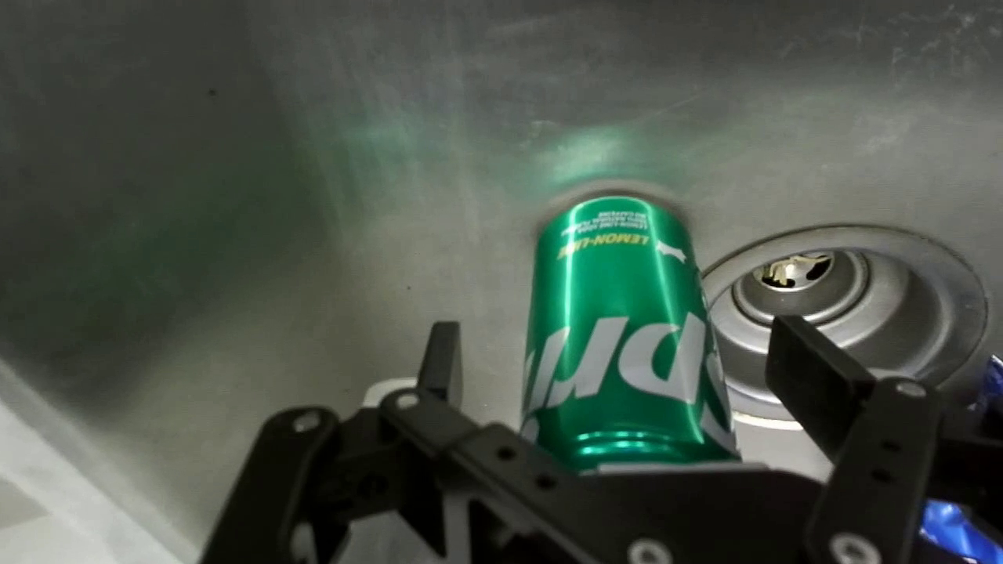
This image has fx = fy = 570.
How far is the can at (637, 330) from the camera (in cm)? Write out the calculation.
Real size ≈ 5.4 cm
Opposite edges: (526, 338), (713, 326)
Size in pixels = √((713 − 526)² + (338 − 326)²) = 187 px
Distance = focal length × real size ÷ size in pixels = 570 × 5.4 ÷ 187 = 16.5 cm
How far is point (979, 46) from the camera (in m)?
0.151
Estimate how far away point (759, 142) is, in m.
0.178
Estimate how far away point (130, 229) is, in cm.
11.0
